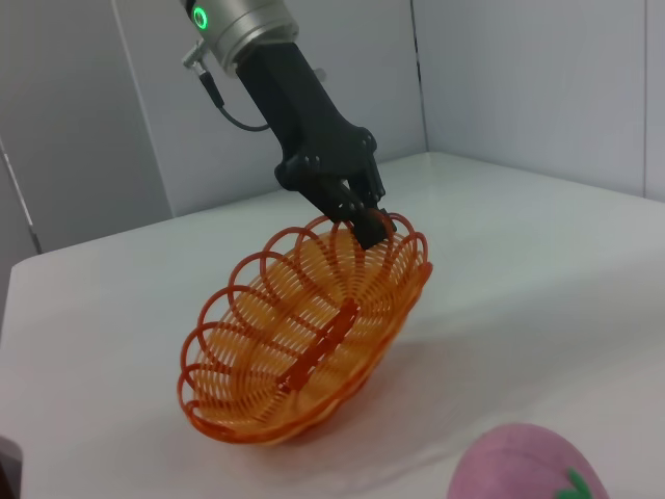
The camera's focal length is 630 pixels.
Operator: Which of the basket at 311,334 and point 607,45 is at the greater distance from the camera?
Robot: point 607,45
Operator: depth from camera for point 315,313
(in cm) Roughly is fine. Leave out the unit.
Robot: 38
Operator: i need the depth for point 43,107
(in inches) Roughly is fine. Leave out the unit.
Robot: 36
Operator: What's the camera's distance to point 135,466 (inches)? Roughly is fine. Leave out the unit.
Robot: 13
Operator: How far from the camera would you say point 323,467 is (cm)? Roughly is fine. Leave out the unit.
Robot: 30
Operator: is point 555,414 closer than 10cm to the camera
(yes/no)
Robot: No.
